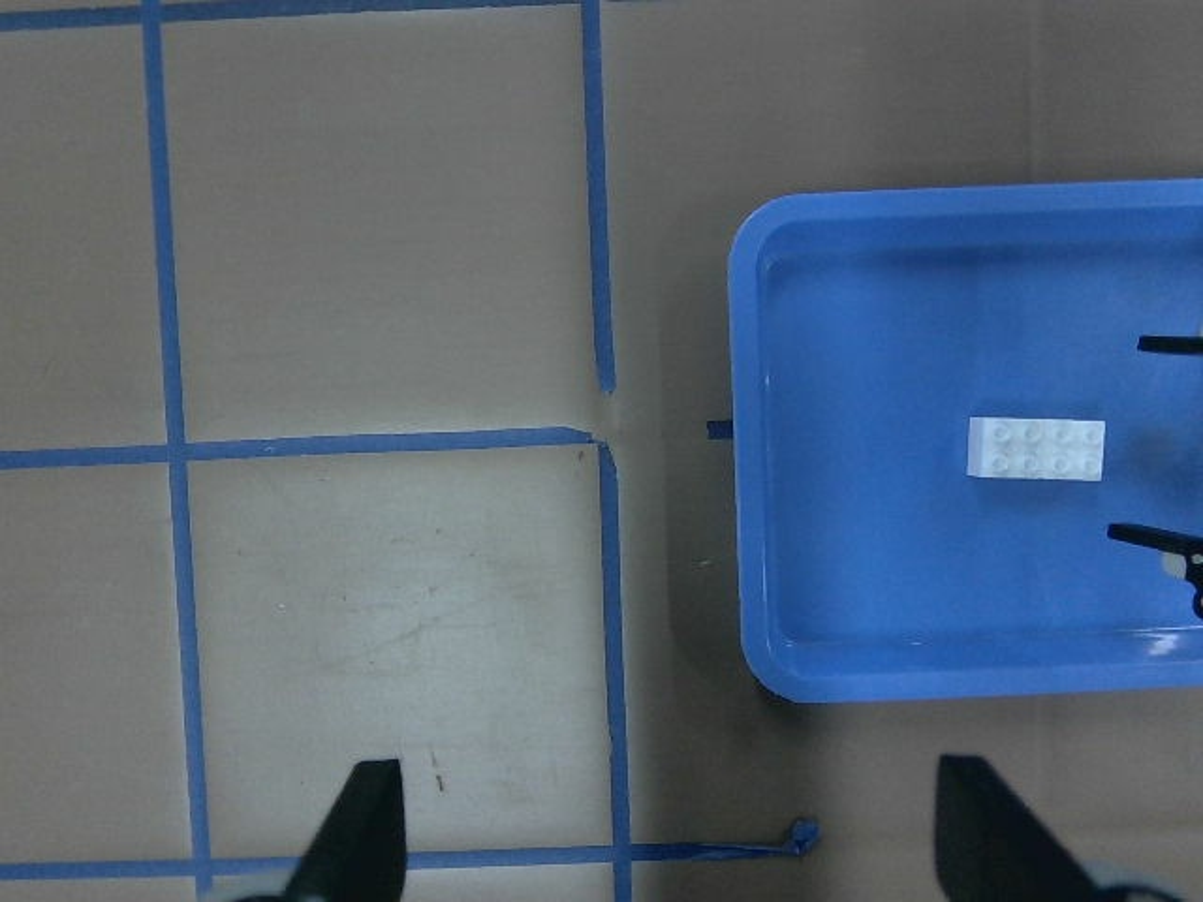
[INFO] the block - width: 3 cm
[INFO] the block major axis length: 7 cm
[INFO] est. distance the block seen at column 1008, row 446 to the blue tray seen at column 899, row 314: 9 cm
